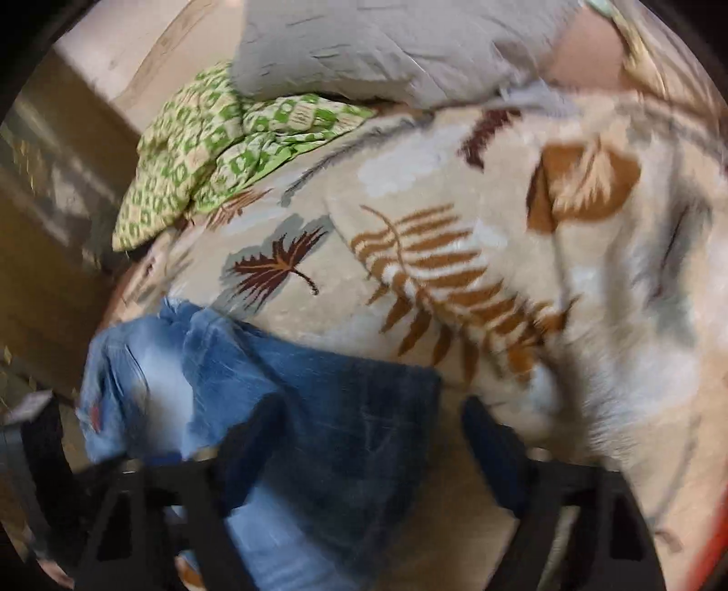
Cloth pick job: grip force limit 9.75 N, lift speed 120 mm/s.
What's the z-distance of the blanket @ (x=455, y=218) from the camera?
18.6 cm.
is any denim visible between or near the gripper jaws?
Yes, there's blue denim by the gripper.
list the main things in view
blue denim, leaf-print blanket, green and white patterned cloth, grey pillow, black gripper jaws
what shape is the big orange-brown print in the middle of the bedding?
fern-like leaf frond
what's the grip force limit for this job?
9.75 N
